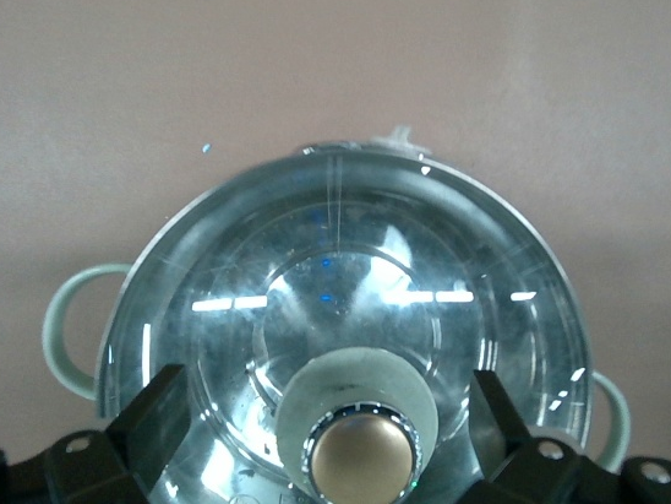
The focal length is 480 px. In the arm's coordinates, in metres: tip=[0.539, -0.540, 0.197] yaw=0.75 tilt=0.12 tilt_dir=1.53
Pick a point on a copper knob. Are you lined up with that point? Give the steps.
Copper knob: pixel (359, 458)
Where the gripper would land: (329, 372)
Offset right in the image ~ 0.010 m
Offset up in the image ~ -0.026 m
Image right, in the arm's axes = (cos(yaw), sin(yaw)) = (cos(0.75), sin(0.75)) = (0.732, 0.682)
Image up, in the arm's axes = (-sin(yaw), cos(yaw)) = (-0.682, 0.732)
Move = offset right * image right + offset up * image up = 0.010 * (0.732, 0.682) + (-0.026) * (-0.682, 0.732) = (0.025, -0.012) m
Target = tip + move = (0.539, -0.540) + (0.025, -0.012) = (0.564, -0.552) m
Length of the move = sqrt(0.025**2 + (-0.012)**2) = 0.028 m
Lined up (within 0.02 m)? 0.028 >= 0.02, so no
